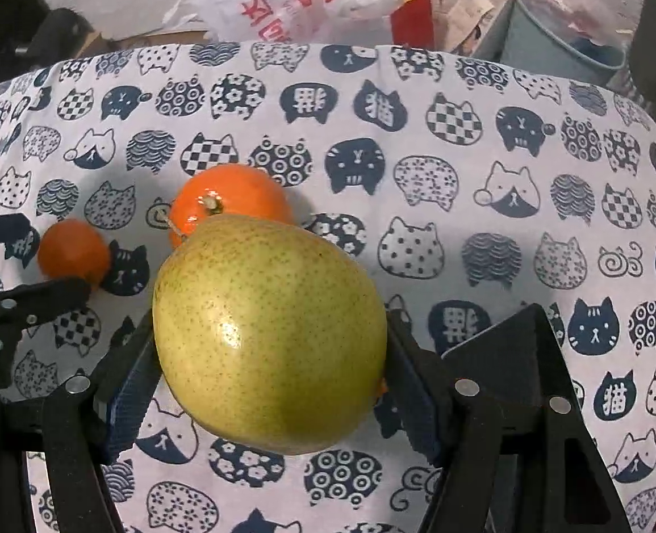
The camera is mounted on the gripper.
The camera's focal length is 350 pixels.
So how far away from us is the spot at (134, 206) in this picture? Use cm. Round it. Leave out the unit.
21

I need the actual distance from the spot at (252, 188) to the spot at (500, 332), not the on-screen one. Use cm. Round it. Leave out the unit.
15

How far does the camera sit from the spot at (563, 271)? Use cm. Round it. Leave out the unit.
19

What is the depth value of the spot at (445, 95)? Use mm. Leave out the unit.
208

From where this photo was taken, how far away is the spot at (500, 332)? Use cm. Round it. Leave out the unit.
18

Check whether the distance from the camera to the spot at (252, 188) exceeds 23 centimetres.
no

